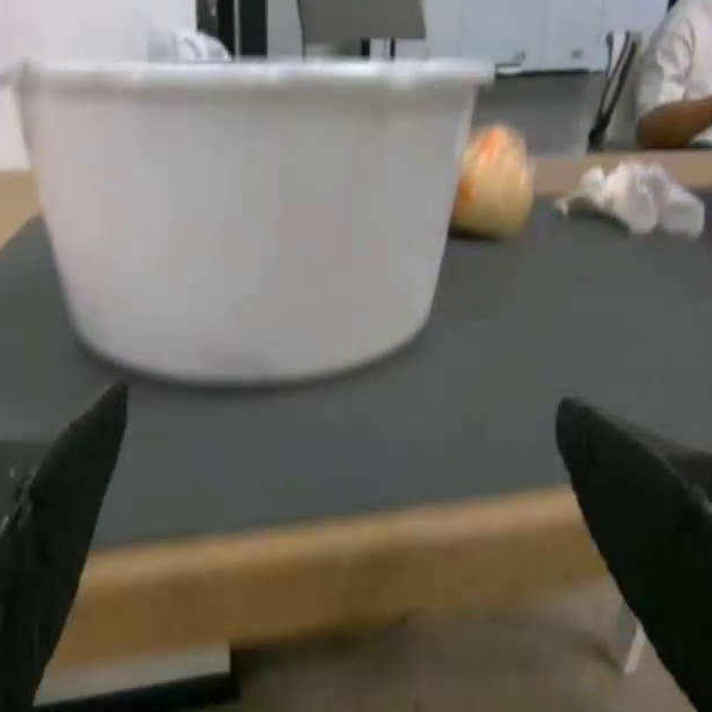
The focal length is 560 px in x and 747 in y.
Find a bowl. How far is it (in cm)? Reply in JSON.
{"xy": [240, 218], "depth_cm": 18.5}
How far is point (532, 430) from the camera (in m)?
0.198
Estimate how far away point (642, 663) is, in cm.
113.1
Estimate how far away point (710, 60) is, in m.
1.859
